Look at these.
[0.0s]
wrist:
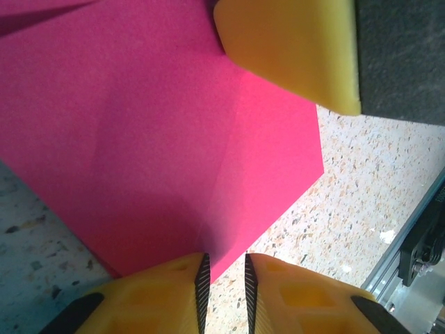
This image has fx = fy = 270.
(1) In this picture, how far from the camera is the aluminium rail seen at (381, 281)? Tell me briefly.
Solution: 9.9 in, roughly.
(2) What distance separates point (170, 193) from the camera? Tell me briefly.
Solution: Maybe 3.1 in.
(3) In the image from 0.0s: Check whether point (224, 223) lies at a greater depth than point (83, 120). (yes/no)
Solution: yes
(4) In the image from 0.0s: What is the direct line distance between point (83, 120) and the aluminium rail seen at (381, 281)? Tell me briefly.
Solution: It's about 11.3 in.
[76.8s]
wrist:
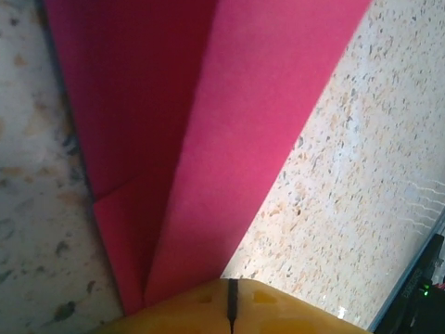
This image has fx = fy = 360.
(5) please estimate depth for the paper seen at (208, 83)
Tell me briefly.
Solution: 1.9 in from the camera.
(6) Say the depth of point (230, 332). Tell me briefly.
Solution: 2.5 in from the camera.
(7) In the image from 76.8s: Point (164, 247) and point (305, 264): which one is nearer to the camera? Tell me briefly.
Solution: I'd say point (164, 247).
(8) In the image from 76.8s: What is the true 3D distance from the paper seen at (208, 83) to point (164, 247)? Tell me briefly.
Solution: Roughly 1.2 in in a straight line.
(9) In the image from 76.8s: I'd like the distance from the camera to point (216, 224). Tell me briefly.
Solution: The camera is 2.8 in from point (216, 224).
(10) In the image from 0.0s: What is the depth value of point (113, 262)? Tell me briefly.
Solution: Approximately 2.8 in.
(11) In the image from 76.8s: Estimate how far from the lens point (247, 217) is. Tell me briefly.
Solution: Maybe 3.1 in.
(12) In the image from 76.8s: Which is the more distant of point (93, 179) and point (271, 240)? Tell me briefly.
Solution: It's point (271, 240).
